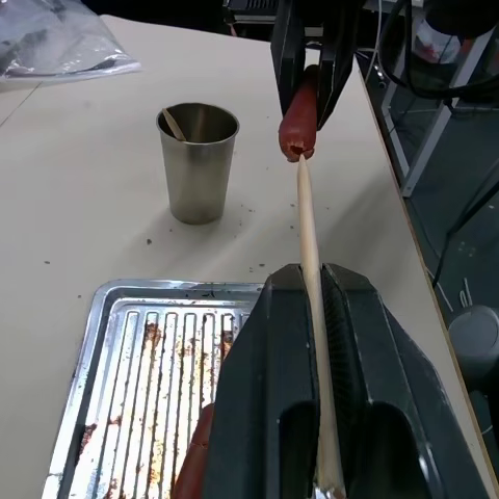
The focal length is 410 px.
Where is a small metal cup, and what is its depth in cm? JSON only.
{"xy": [198, 161], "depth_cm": 29.0}
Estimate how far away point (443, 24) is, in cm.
28.1
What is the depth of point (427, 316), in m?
0.298
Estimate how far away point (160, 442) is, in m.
0.209
